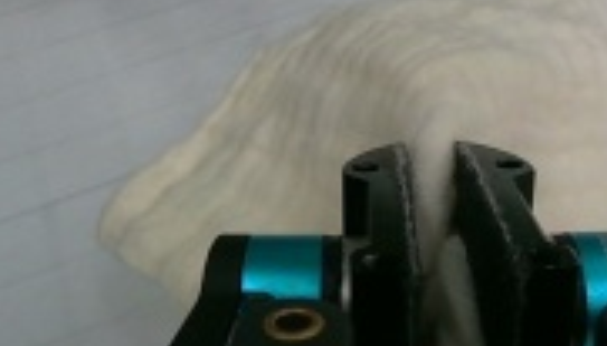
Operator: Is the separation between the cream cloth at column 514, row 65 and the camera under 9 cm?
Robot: no
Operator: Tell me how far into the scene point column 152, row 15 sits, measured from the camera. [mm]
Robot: 238 mm
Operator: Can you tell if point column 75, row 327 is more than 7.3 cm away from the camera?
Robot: yes
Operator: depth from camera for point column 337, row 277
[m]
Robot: 0.081 m
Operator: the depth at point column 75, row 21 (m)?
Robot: 0.240 m
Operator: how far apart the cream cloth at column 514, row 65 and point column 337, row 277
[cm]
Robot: 8.9 cm
